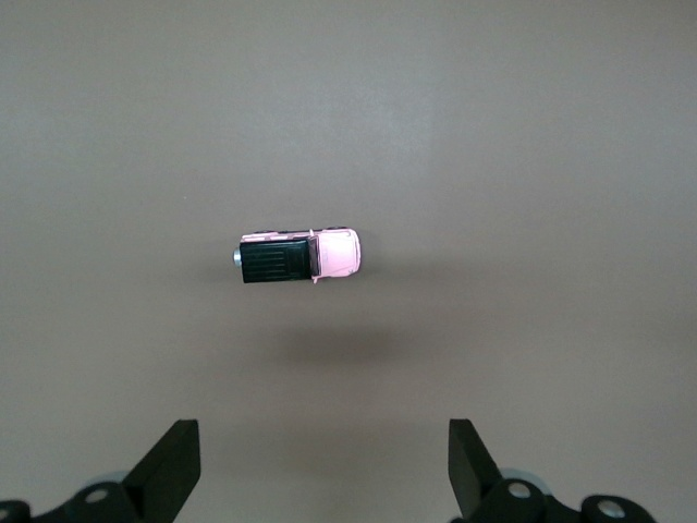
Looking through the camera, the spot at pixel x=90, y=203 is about 0.464 m away.
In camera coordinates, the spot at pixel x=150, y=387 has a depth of 0.504 m.
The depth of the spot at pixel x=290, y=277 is 0.434 m.
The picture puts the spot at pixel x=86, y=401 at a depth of 0.507 m.
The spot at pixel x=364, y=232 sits 0.472 m from the camera.
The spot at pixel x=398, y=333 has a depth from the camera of 0.493 m.
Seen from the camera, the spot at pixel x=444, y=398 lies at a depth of 0.507 m.
